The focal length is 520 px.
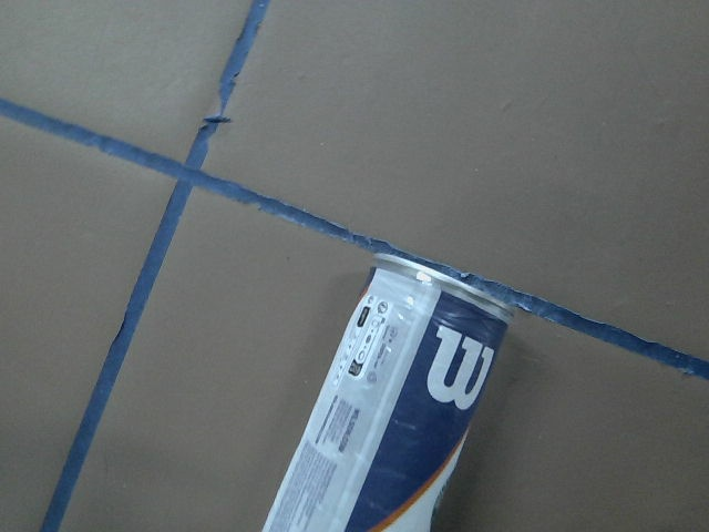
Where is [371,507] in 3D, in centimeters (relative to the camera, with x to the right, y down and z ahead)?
(0.7, 10.4, 22.5)

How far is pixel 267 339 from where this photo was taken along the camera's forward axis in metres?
0.304

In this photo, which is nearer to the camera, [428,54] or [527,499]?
[527,499]

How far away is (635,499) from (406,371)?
17.4cm

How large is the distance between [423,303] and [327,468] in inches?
3.41

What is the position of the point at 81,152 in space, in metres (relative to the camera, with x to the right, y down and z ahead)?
(-0.167, -0.071, 0.315)

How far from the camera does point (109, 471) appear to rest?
30.0 centimetres

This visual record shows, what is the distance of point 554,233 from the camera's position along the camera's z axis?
0.304 m

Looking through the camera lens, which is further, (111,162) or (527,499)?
(111,162)

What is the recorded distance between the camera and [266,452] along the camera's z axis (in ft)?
0.980

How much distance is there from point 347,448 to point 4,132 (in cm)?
28.3

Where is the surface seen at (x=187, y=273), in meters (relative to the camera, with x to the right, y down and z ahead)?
(-0.100, 0.002, 0.308)

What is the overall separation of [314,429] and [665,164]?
0.254m

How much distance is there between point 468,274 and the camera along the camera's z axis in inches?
11.91

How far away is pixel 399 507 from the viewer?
227 mm

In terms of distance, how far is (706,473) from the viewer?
0.290 m

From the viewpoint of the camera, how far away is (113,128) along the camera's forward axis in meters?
0.316

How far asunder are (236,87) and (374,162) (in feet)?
0.319

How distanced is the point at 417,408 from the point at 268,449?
0.116 m

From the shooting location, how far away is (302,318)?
0.998 feet
